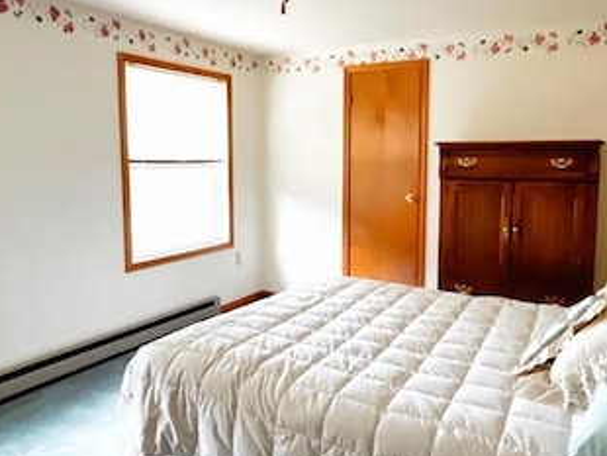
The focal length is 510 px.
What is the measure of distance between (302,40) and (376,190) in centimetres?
132

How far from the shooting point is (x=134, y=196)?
3.67 m

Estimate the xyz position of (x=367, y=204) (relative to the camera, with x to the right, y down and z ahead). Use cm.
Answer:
(53, -20, 416)

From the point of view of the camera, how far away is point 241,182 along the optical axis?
4516mm

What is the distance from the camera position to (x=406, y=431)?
148 centimetres

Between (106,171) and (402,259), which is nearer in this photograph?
(106,171)

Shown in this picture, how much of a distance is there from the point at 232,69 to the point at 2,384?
9.07ft

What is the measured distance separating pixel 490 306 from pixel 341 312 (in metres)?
0.74

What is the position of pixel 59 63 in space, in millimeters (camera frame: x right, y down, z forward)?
(-1428, -980, 3047)

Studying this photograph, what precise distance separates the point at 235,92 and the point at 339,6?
1560 mm

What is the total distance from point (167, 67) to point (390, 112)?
1713 mm

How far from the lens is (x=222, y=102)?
4256 millimetres

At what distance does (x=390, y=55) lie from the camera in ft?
12.8

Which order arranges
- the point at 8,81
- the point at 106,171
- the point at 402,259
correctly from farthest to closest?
1. the point at 402,259
2. the point at 106,171
3. the point at 8,81

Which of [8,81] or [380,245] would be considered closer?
[8,81]

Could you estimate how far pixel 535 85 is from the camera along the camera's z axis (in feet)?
11.2

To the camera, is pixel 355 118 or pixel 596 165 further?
pixel 355 118

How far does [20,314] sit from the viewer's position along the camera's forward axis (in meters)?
2.99

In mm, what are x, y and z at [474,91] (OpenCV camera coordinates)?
(1262, -1009, 3631)

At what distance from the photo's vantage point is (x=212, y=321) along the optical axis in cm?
228

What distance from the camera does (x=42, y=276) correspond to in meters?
3.09

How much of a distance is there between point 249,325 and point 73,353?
164 cm

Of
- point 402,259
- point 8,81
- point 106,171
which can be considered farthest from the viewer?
point 402,259
